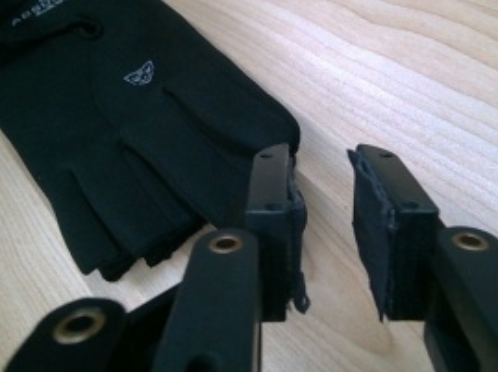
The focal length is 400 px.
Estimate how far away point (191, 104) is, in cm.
17.7
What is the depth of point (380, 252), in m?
0.081
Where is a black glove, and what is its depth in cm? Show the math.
Location: (137, 123)
Opposite edges: (20, 153), (210, 44)
Size in pixels = √((210 - 20)² + (153 - 44)²) = 219 px
True size ≈ 10.1 cm
Distance = focal length × true size / size in pixels = 400 × 10.1 / 219 = 18.4 cm
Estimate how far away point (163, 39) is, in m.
0.200
